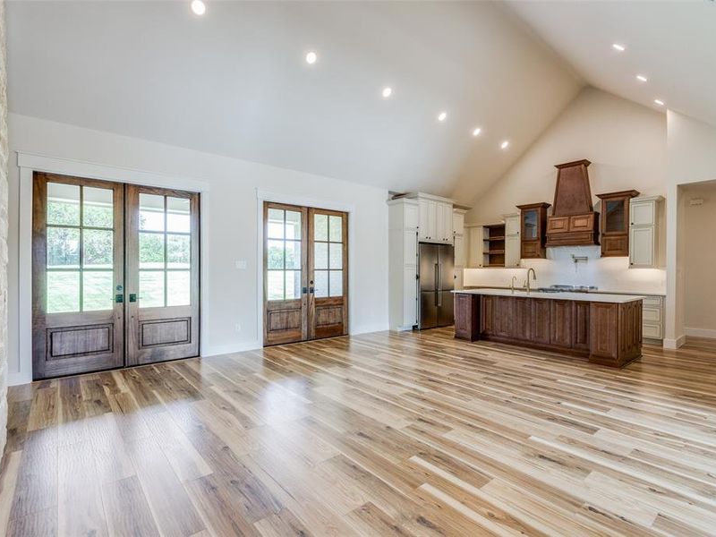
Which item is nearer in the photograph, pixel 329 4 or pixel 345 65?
pixel 329 4

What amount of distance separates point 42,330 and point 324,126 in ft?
14.2

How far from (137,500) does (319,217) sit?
4984mm

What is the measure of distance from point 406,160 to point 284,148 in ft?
8.04

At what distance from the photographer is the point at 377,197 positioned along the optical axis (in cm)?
730

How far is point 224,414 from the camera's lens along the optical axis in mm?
3138

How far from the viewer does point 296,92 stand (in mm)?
4771

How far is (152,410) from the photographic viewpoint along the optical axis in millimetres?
3243

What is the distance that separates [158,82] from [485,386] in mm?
4890

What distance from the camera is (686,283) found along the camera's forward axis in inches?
269

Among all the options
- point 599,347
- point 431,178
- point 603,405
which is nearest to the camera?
point 603,405

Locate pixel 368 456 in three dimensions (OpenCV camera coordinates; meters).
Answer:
(0.07, 1.25, 2.42)

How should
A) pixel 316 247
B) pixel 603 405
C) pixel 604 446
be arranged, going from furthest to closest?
pixel 316 247 → pixel 603 405 → pixel 604 446

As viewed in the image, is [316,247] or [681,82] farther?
[316,247]

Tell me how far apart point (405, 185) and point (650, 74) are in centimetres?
406

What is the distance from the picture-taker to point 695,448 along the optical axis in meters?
2.51

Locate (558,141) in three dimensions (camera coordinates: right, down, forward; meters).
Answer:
(4.36, -2.75, 7.85)

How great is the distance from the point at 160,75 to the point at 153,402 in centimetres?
345

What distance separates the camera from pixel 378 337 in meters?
6.56

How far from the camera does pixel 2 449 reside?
2.46 metres

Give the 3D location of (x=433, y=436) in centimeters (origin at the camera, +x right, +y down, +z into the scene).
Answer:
(56, 124, 269)

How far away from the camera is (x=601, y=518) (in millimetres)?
1805

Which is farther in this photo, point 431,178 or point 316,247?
point 431,178
